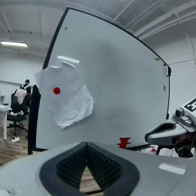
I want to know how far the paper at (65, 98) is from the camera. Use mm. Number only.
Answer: 376
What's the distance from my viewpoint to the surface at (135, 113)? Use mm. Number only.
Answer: 584
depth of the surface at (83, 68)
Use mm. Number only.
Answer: 423
